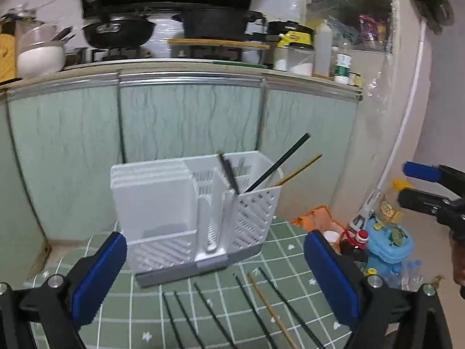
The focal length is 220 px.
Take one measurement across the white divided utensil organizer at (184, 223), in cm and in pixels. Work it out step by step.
Actual span ≈ 18.4 cm
Edge pixels: (193, 157), (207, 270)
Span in the image = √((207 − 193)² + (270 − 157)²) = 114 px
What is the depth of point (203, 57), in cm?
89.1
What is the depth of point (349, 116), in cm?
76.9
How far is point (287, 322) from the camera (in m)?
0.280
